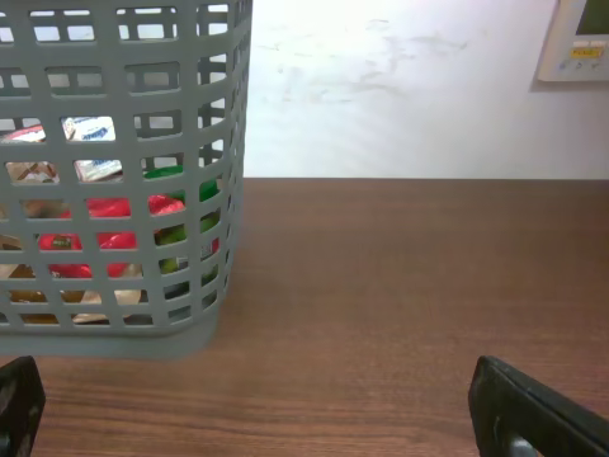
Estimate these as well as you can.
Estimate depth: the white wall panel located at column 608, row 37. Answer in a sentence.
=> The distance from the camera to the white wall panel located at column 608, row 37 is 55.1 cm.
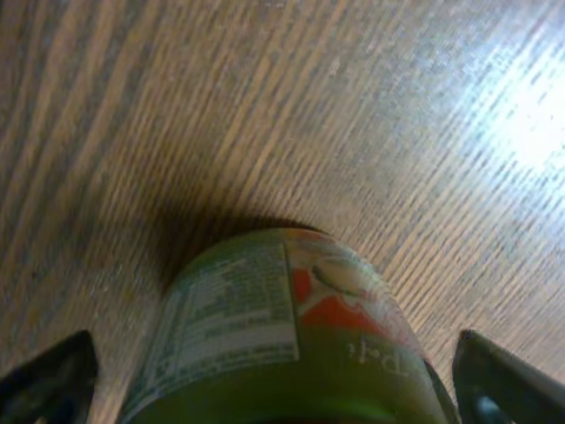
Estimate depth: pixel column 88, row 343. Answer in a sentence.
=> The distance from the camera to pixel column 88, row 343 is 8.4 cm.
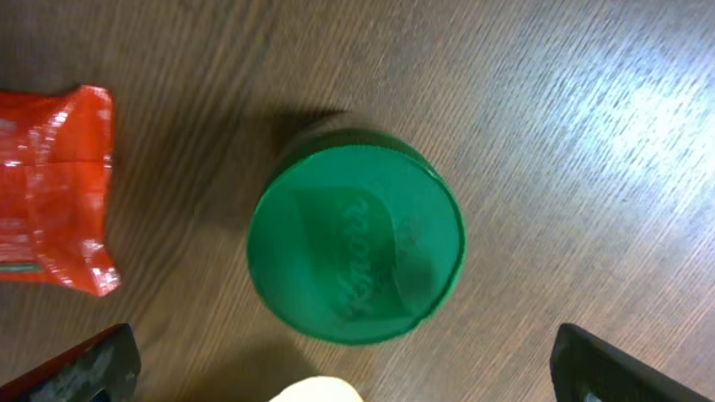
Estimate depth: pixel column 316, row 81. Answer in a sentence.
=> The distance from the camera to pixel column 316, row 81 is 18.2 cm.
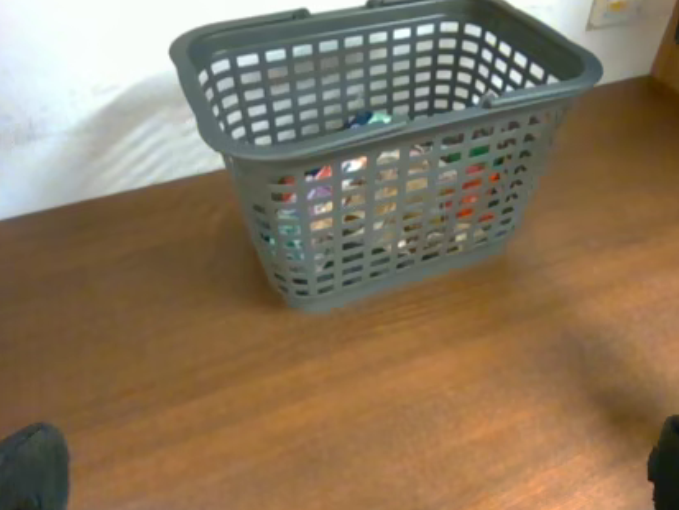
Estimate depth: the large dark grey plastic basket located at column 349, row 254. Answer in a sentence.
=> The distance from the camera to the large dark grey plastic basket located at column 349, row 254 is 60.8 cm.
